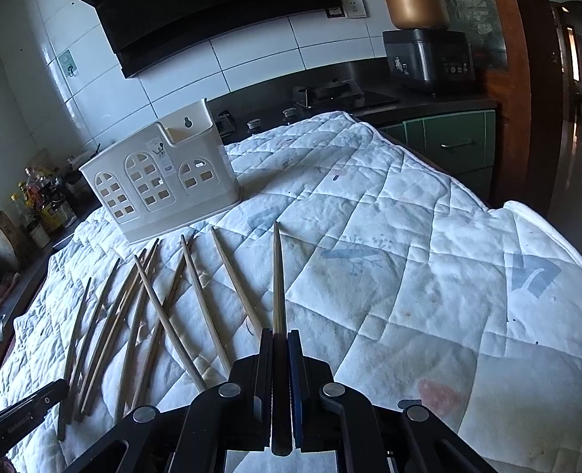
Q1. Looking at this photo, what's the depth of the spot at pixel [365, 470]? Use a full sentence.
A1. The spot at pixel [365, 470] sits 1.6 inches from the camera.

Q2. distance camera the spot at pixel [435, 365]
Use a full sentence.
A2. In camera coordinates, the spot at pixel [435, 365] has a depth of 5.0 inches.

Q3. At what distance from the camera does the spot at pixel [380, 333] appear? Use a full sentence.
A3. The depth at the spot at pixel [380, 333] is 6.2 inches.

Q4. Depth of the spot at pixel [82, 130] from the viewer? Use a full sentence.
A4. The spot at pixel [82, 130] lies at roughly 36.3 inches from the camera.

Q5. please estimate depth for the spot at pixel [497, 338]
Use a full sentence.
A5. The depth at the spot at pixel [497, 338] is 4.8 inches.

